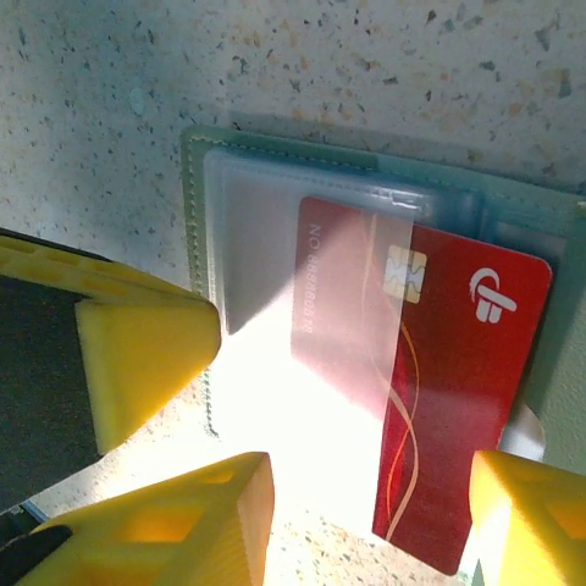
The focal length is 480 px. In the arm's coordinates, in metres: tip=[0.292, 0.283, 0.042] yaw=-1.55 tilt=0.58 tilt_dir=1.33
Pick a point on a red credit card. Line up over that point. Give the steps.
Red credit card: at (473, 296)
Where the gripper would land: (416, 427)
Gap right in the picture ≈ 0.012 m
Gap up in the picture ≈ 0.034 m
Picture right, in the arm's axes = (cos(yaw), sin(yaw)) = (cos(-1.55), sin(-1.55)) = (0.021, -1.000)
Picture up, in the arm's axes = (-sin(yaw), cos(yaw)) = (1.000, 0.021)
Move = gap right * picture right + gap up * picture up = 0.012 * (0.021, -1.000) + 0.034 * (1.000, 0.021) = (0.034, -0.011) m
Goal = tip + move = (0.292, 0.283) + (0.034, -0.011) = (0.326, 0.272) m
Length of the move = sqrt(0.034^2 + (-0.011)^2) = 0.036 m
Already lined up (within 0.02 m)? 0.036 >= 0.02, so no
